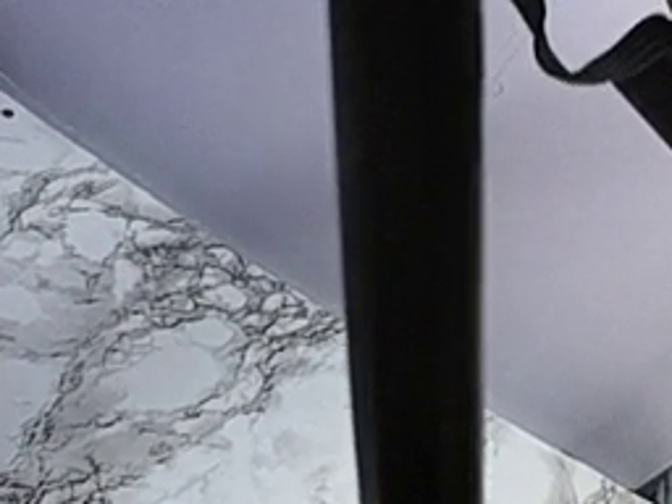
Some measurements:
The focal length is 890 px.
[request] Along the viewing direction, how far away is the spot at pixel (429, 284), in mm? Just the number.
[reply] 52
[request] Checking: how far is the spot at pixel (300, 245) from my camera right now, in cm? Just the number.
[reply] 68.8
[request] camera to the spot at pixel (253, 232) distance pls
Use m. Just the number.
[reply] 0.697
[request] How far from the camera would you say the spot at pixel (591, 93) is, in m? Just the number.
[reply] 0.572
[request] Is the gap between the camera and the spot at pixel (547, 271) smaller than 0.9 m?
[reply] yes
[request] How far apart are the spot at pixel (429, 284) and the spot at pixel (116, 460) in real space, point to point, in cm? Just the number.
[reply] 40.5
